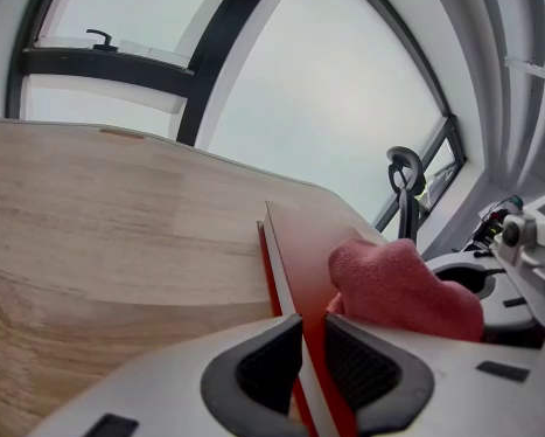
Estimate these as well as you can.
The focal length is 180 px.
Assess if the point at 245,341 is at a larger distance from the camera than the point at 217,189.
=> No.
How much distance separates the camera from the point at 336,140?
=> I'd estimate 37.5in.
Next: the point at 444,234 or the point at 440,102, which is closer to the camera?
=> It's the point at 440,102.
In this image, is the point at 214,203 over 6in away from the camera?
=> Yes.
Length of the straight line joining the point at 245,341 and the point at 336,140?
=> ~43.0in
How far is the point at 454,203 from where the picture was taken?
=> That's 55.5in.
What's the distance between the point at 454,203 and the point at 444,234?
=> It comes to 15.9in.
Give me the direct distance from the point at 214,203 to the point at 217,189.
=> Approximately 1.9in.
